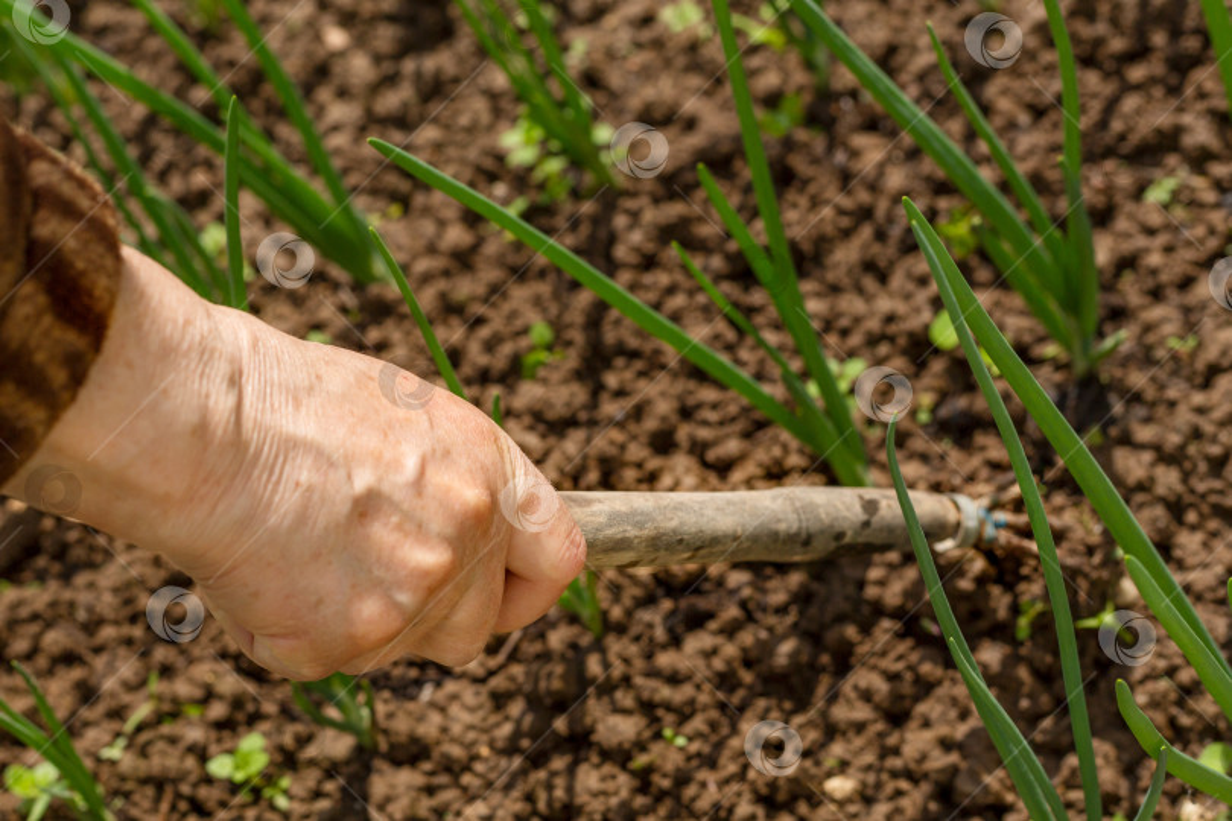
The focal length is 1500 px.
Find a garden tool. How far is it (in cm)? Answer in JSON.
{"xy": [765, 523], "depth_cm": 61.8}
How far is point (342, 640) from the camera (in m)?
0.52
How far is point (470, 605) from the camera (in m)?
0.54
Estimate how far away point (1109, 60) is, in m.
0.81
